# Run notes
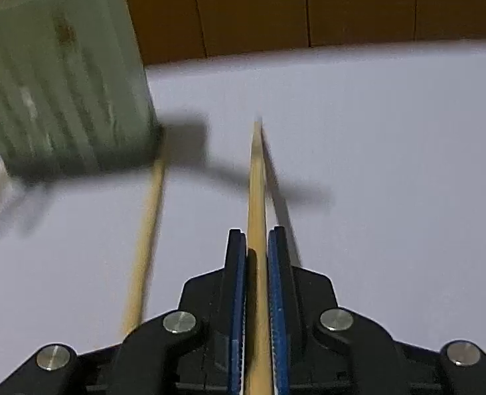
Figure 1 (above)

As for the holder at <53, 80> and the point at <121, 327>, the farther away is the holder at <53, 80>.
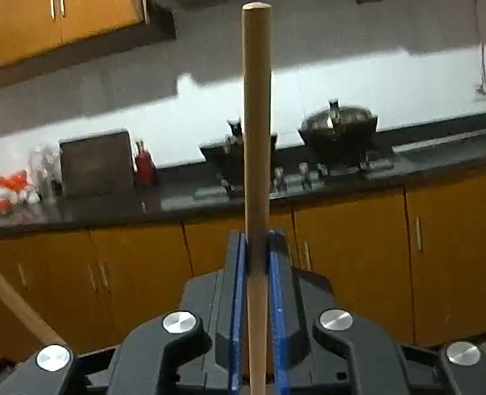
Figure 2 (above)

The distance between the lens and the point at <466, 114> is 172.6 centimeters.
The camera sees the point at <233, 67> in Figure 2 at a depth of 185.4 centimeters.
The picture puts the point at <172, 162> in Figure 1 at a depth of 29.2 centimeters.
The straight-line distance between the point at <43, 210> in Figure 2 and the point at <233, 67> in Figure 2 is 114.3 centimeters.
